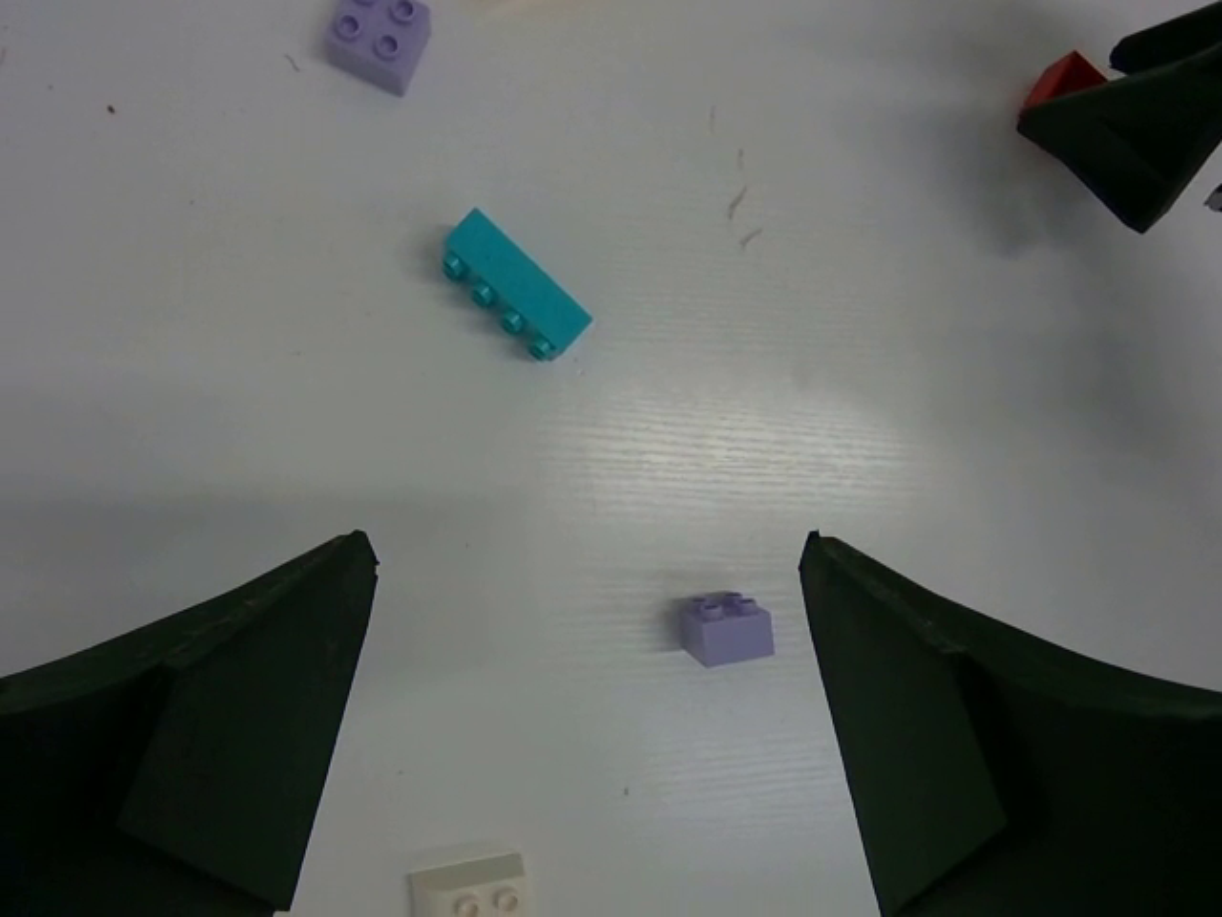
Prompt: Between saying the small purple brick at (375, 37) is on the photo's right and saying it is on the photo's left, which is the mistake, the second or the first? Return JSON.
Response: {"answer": "the first"}

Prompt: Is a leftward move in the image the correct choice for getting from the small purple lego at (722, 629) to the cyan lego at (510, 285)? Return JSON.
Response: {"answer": "yes"}

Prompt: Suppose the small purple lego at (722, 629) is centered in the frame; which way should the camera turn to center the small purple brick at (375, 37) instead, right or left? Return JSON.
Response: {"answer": "left"}

